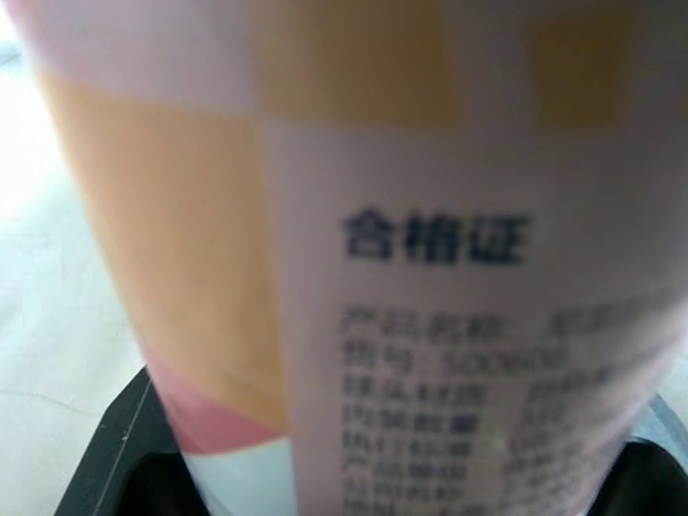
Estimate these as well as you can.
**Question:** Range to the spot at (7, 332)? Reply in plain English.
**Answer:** Looking through the camera, the spot at (7, 332) is about 0.129 m away.

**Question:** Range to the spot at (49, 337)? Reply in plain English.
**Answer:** Looking through the camera, the spot at (49, 337) is about 0.127 m away.

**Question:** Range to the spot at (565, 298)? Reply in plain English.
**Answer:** Looking through the camera, the spot at (565, 298) is about 0.052 m away.

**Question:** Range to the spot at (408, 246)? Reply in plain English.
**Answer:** Looking through the camera, the spot at (408, 246) is about 0.049 m away.

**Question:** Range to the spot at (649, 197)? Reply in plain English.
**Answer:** Looking through the camera, the spot at (649, 197) is about 0.049 m away.

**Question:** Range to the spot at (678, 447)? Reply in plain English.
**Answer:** Looking through the camera, the spot at (678, 447) is about 0.065 m away.

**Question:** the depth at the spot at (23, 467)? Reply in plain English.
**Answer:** From where the picture was taken, the spot at (23, 467) is about 0.098 m away.

